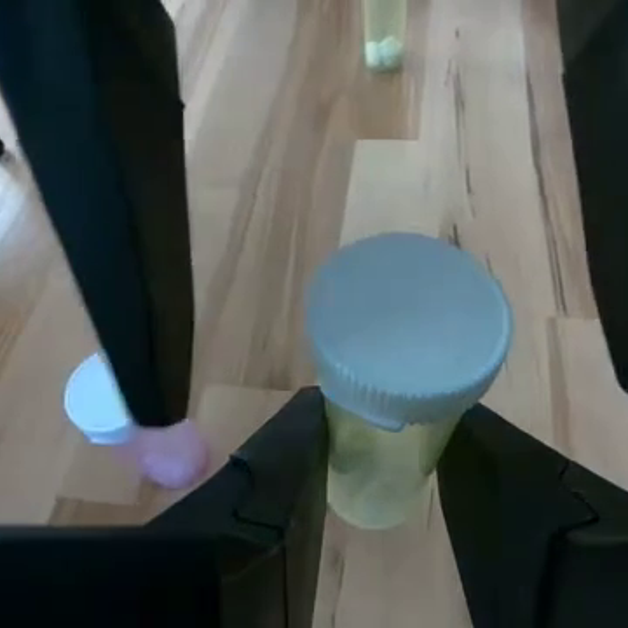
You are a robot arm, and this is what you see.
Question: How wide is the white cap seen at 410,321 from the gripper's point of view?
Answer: 2.6cm.

